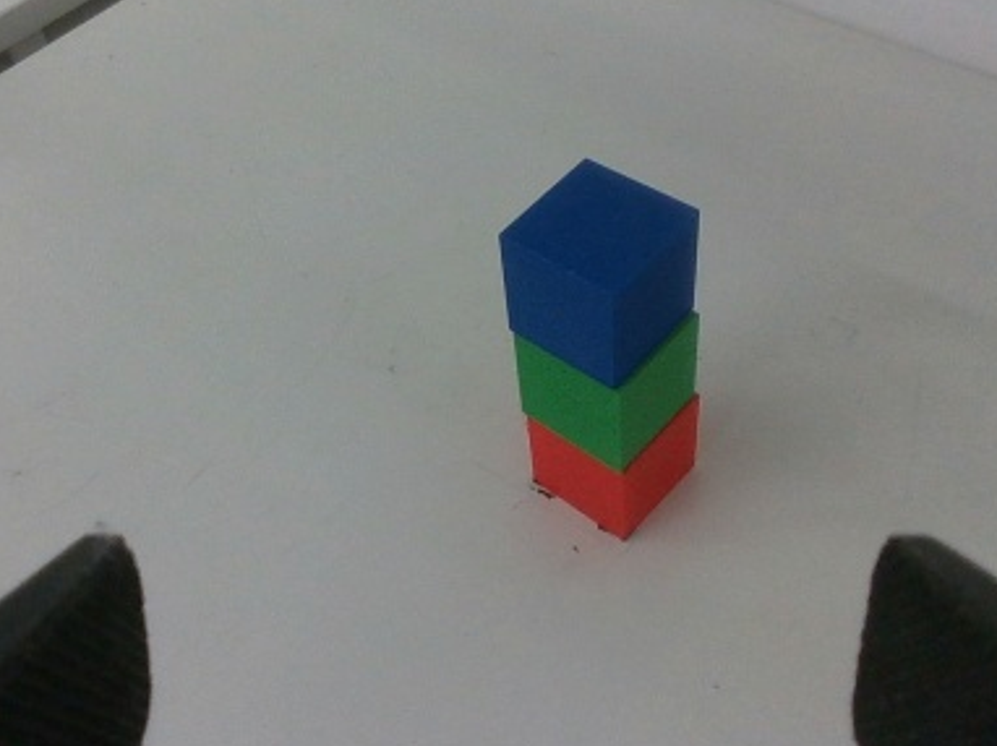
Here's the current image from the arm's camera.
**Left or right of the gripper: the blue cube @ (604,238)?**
right

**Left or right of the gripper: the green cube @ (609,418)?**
right

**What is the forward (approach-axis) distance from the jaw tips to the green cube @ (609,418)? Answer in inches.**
11.5 in

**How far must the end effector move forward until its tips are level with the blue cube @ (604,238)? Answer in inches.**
11.1 in

